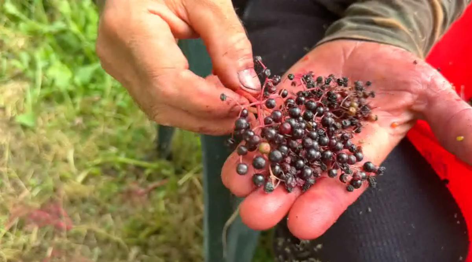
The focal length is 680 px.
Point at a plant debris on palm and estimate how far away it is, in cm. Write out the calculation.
Position in the image: (304, 131)
Endpoints: (233, 132), (377, 118)
Size in the image = sqrt((377 - 233)^2 + (132 - 118)^2) = 145 px
Actual size: about 9.0 cm
Depth = focal length * actual size / size in the image = 680 * 9.0 / 145 = 42.2 cm
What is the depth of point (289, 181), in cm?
41.3
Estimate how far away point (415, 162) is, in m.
0.492
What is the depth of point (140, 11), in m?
0.425
